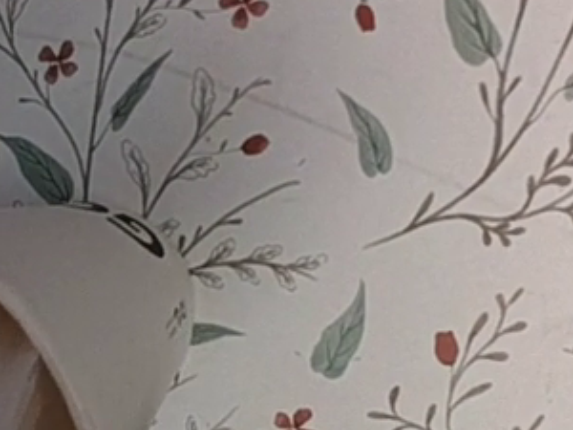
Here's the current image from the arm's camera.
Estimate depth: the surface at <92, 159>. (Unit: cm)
Roughly 19.8 cm.
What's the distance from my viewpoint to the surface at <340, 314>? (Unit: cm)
It's roughly 19.6 cm from the lens.
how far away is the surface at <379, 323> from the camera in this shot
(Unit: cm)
About 19.5 cm from the camera.
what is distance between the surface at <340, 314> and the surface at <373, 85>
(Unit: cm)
Best guess: 6.8 cm.
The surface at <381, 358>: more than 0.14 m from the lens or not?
yes
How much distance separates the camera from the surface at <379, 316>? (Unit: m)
Close to 0.195 m.
